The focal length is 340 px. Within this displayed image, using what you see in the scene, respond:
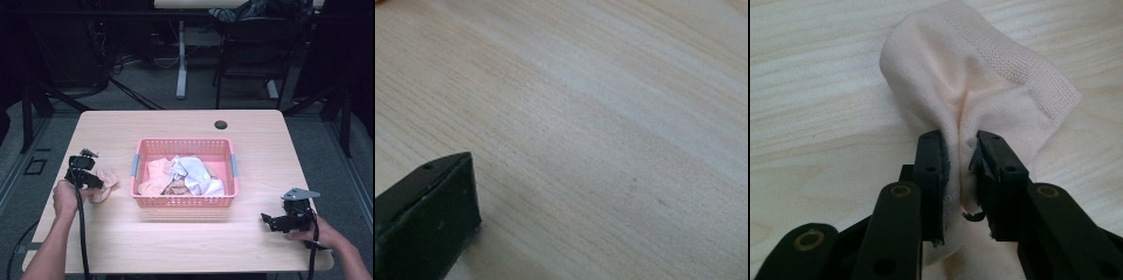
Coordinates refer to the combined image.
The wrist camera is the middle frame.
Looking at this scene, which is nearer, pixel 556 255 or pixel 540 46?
pixel 556 255

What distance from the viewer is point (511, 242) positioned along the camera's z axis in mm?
103

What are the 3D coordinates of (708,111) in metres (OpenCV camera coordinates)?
(0.052, -0.010, 0.114)

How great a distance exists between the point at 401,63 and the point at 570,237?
0.095 meters

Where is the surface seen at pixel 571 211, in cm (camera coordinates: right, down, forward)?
(0.3, 2.2, 10.5)

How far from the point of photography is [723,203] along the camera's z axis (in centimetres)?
9.9

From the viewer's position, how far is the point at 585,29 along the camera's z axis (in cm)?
13.9

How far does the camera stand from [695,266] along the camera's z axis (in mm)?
92

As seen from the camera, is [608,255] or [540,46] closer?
[608,255]

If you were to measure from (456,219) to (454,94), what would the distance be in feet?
0.210

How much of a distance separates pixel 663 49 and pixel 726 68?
0.082ft

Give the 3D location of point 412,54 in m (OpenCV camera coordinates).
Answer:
(-0.057, -0.033, 0.144)

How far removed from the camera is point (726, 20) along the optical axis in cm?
13.2

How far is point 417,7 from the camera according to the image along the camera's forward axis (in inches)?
6.16

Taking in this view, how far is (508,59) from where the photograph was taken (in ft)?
0.448

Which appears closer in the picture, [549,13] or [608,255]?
[608,255]

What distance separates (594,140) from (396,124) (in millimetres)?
69

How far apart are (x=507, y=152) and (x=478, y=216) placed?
29 mm

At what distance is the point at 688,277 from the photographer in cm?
9.1

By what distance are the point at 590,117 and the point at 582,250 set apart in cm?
4.5

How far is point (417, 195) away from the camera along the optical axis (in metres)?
0.068
